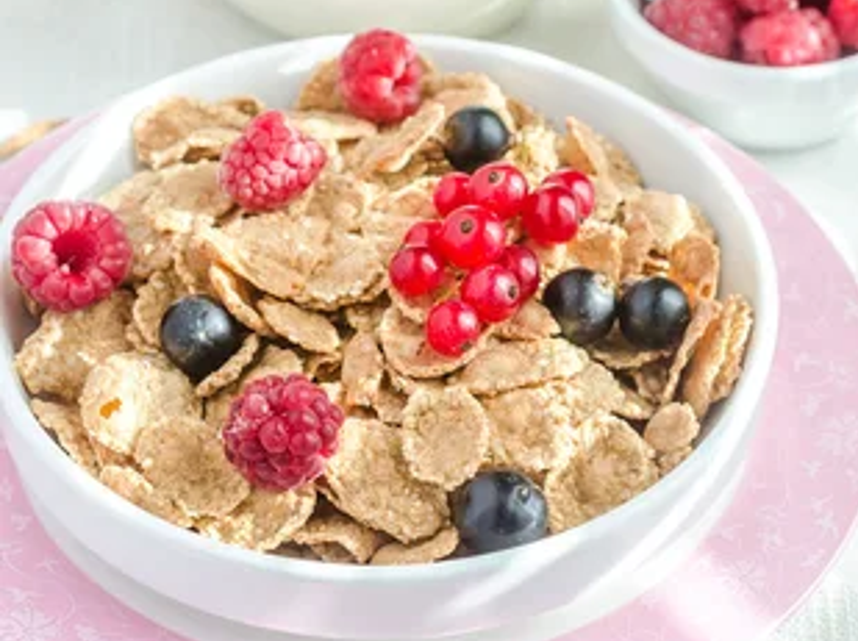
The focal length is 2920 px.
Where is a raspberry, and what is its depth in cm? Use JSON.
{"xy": [281, 431], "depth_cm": 50.2}
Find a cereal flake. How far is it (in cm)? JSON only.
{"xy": [445, 437], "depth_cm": 51.8}
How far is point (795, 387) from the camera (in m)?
0.560
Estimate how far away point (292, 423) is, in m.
0.503
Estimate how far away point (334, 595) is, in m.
0.489
